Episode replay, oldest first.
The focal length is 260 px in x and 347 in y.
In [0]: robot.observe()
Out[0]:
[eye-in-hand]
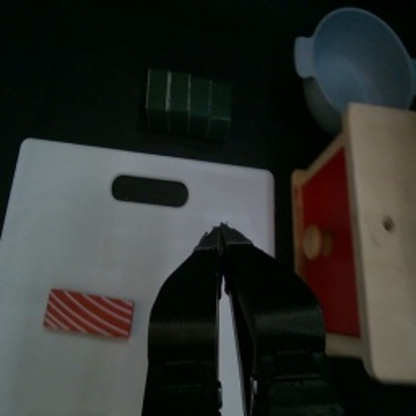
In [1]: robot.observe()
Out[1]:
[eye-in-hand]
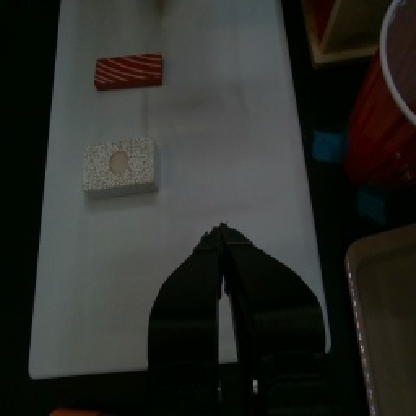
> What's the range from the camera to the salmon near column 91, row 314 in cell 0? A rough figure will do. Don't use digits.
two hundred eighteen millimetres
